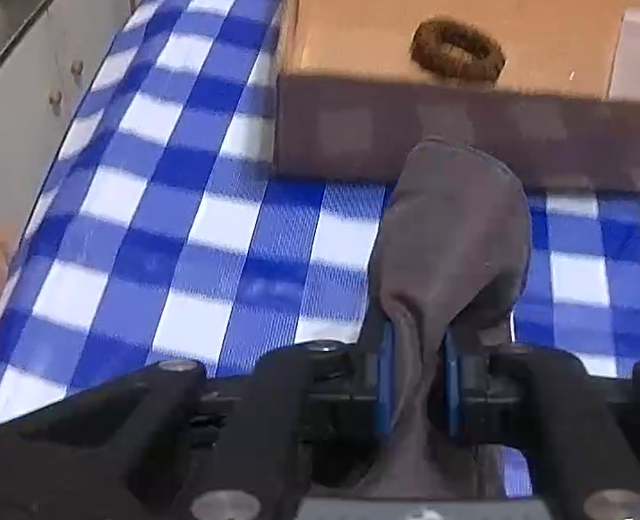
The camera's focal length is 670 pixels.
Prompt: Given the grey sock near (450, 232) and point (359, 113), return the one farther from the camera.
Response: Point (359, 113).

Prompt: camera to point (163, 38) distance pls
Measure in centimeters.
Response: 37.3 cm.

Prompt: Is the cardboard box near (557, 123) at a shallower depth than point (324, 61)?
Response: Yes.

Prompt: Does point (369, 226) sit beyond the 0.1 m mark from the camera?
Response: Yes.

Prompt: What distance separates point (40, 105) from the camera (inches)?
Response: 37.6 in.

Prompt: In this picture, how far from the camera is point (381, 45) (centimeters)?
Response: 38.2 cm.

